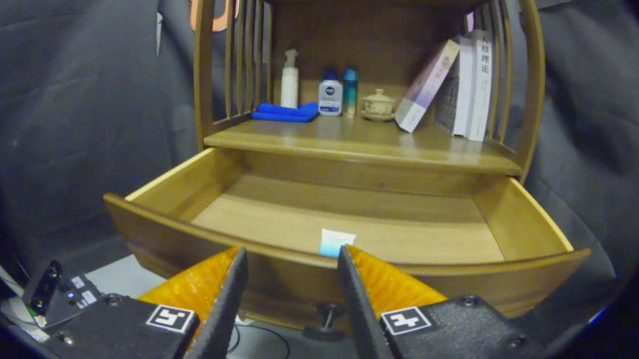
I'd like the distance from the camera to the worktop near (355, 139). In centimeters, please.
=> 42.3 centimeters
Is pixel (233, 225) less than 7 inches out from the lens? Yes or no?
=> No
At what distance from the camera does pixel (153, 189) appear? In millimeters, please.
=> 262 millimeters
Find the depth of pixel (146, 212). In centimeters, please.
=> 20.1 centimeters
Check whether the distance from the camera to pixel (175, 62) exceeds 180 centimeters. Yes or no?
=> No
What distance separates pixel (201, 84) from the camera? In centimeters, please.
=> 35.3 centimeters
